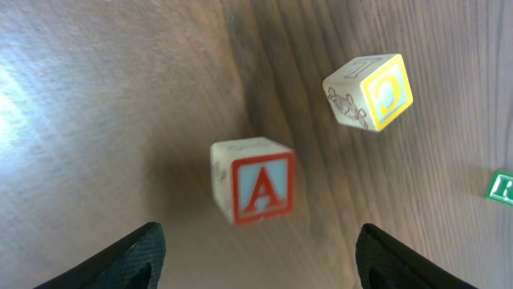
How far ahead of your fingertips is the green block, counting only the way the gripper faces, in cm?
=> 14.3
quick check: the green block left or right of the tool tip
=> right
